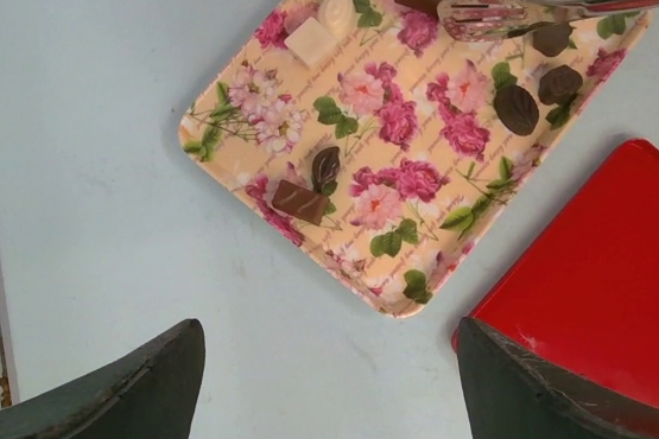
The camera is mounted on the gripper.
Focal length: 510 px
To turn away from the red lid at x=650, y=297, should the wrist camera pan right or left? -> Left
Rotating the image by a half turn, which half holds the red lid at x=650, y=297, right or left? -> Left
